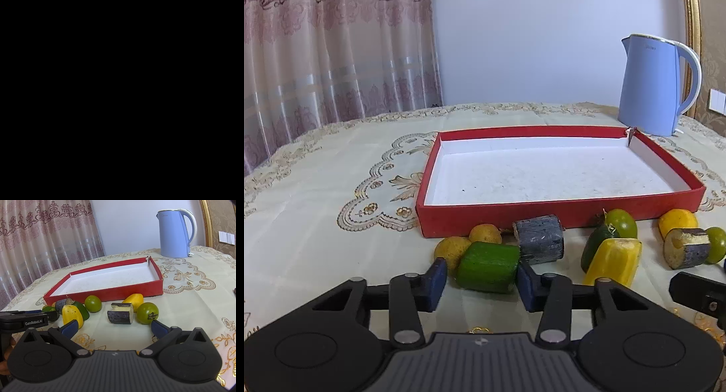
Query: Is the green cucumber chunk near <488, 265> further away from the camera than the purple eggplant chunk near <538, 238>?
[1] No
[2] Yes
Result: [1]
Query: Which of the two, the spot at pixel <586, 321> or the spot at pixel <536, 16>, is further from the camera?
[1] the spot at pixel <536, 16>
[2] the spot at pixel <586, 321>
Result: [1]
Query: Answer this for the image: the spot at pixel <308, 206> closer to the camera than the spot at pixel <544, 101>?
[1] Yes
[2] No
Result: [1]
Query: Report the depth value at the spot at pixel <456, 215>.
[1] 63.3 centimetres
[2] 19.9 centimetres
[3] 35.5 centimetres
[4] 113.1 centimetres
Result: [2]
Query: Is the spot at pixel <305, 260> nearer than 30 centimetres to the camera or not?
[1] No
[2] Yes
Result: [2]
